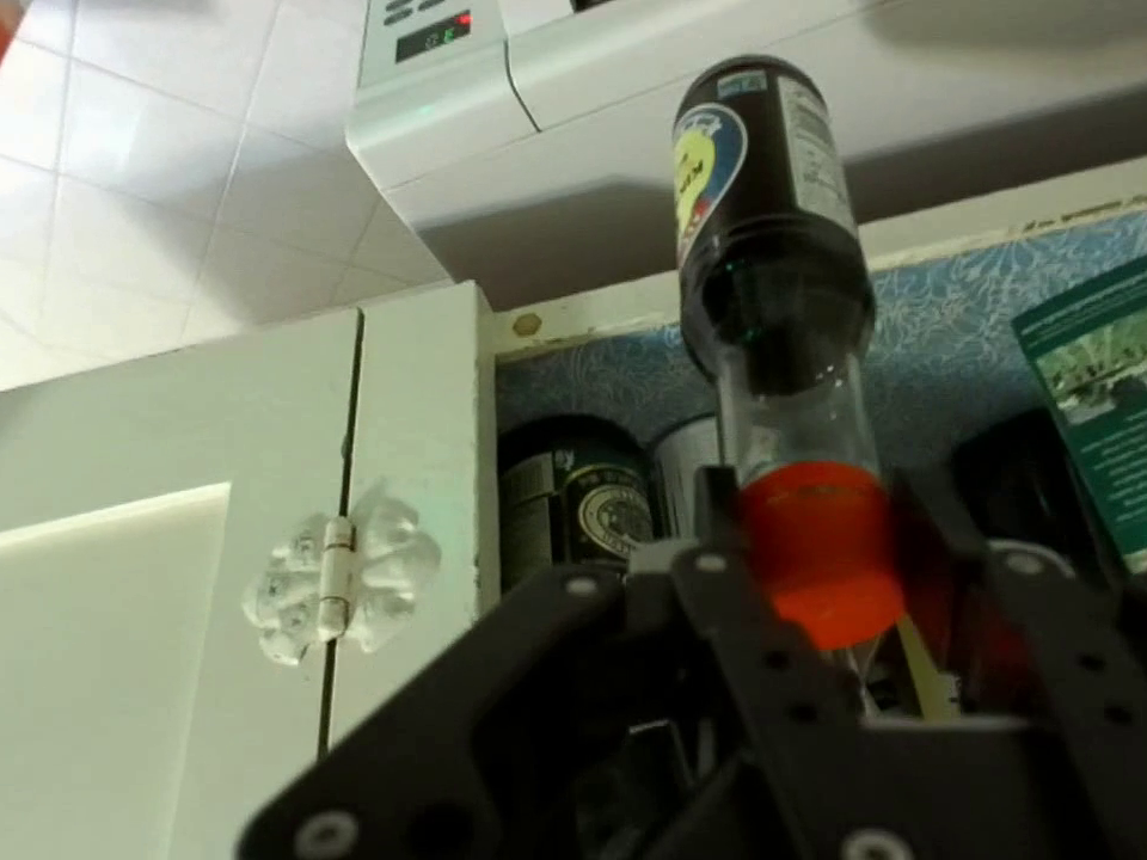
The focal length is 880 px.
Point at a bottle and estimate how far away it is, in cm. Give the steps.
Position in the image: (770, 252)
Edge pixels: (695, 362), (865, 345)
Apparent size = sqrt((865 - 695)**2 + (362 - 345)**2) = 171 px
Physical size ~ 3.9 cm
Depth = focal length * physical size / apparent size = 880 * 3.9 / 171 = 20.1 cm
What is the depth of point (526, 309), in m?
0.354
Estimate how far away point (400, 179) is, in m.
0.394
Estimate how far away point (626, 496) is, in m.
0.365
